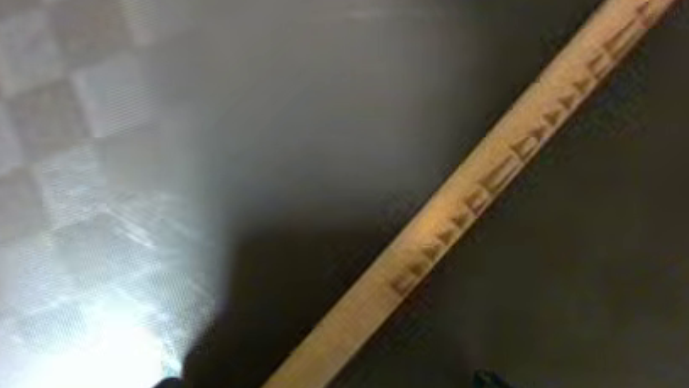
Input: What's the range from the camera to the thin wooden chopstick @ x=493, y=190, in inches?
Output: The distance between the lens and the thin wooden chopstick @ x=493, y=190 is 3.7 in.
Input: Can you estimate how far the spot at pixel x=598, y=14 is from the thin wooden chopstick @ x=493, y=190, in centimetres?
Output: A straight line from the thin wooden chopstick @ x=493, y=190 to the spot at pixel x=598, y=14 would be 3.5 cm long.
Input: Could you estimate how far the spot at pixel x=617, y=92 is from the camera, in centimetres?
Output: Along the camera's viewing axis, the spot at pixel x=617, y=92 is 10.0 cm out.
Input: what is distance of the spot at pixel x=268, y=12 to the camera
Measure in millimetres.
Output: From the lens, the spot at pixel x=268, y=12 is about 97 mm away.
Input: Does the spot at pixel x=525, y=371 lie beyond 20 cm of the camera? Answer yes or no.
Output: No
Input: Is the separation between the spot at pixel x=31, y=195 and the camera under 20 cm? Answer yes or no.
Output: Yes
